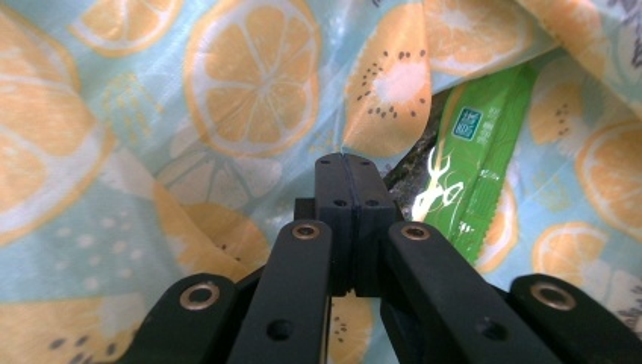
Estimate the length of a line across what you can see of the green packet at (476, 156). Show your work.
True size ≈ 2.7 cm
Edge pixels: (437, 144), (506, 166)
Size in pixels = √((506 - 437)² + (166 - 144)²) = 72 px
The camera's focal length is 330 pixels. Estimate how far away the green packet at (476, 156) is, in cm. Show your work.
Distance = focal length × true size / size in pixels = 330 × 2.7 / 72 = 12.4 cm
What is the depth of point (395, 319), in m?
0.074
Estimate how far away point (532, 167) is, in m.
0.130
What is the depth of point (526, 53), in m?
0.123
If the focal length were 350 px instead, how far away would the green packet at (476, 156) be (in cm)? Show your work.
Distance = focal length × true size / size in pixels = 350 × 2.7 / 72 = 13.1 cm
